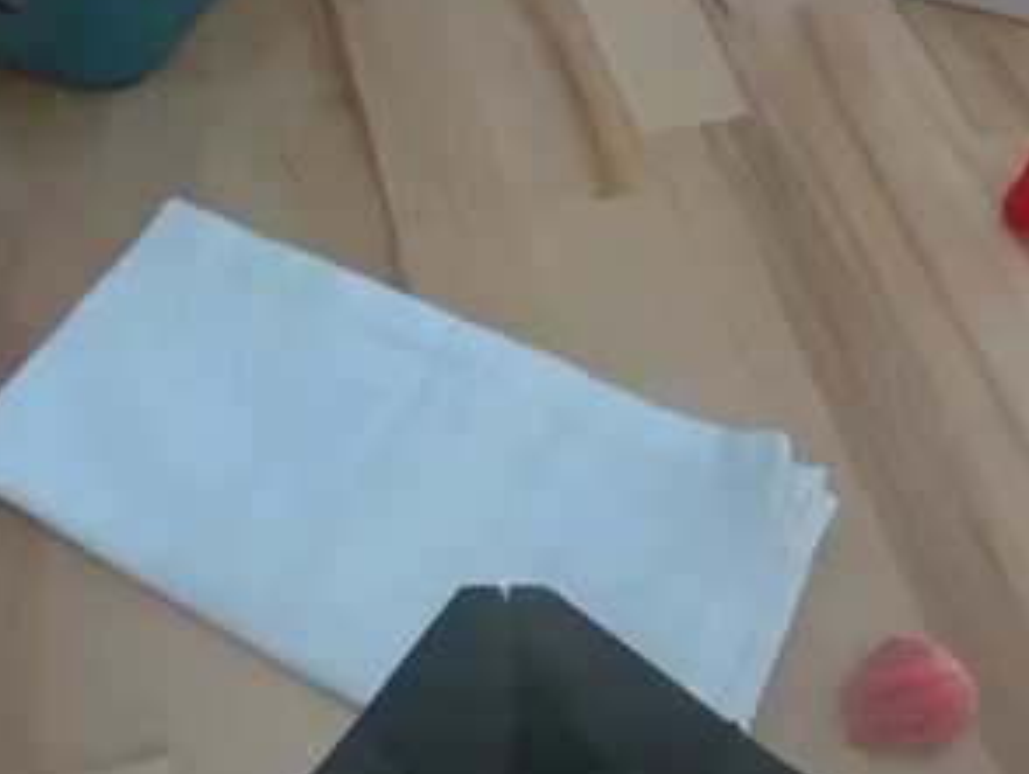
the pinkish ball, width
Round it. About 3 cm across.
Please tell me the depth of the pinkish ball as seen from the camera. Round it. Estimated at 27 cm.
